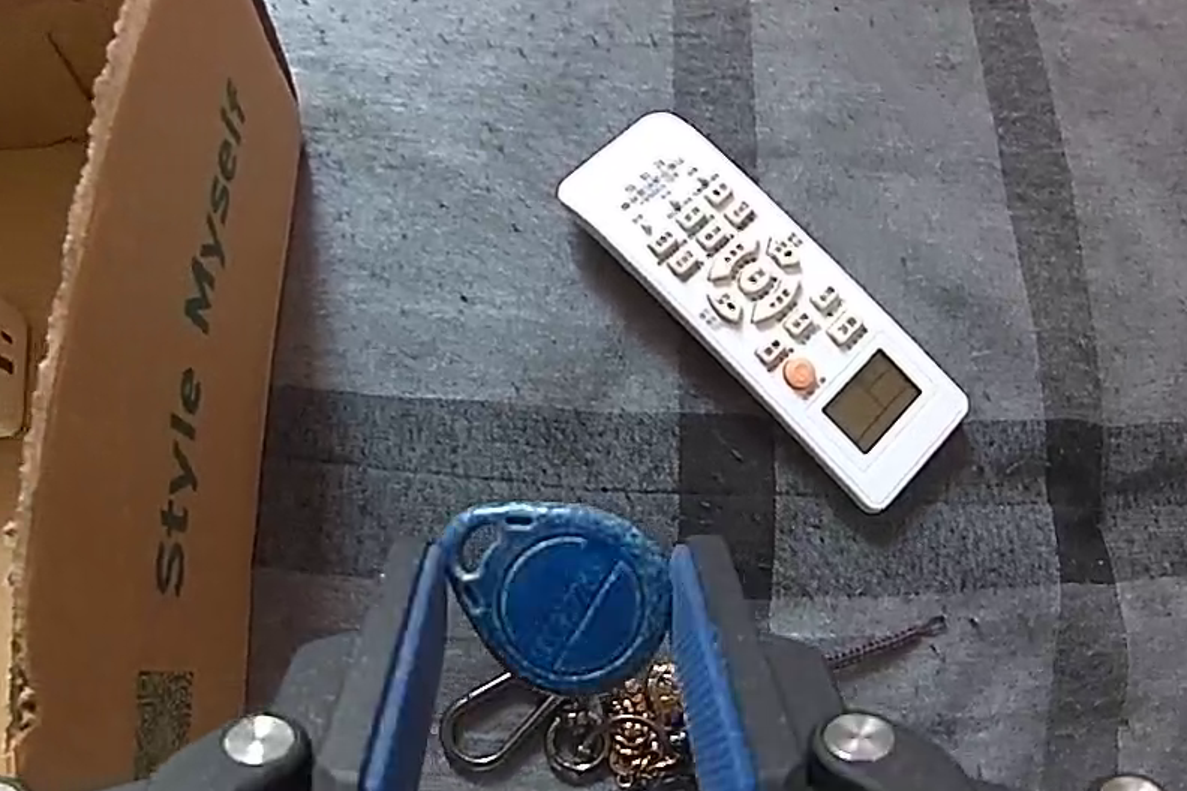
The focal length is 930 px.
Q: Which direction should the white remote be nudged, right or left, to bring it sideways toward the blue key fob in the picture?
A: left
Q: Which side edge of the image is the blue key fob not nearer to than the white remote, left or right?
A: right
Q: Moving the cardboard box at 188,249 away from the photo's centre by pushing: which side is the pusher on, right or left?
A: right
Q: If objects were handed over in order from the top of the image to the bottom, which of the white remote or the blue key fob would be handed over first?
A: the white remote
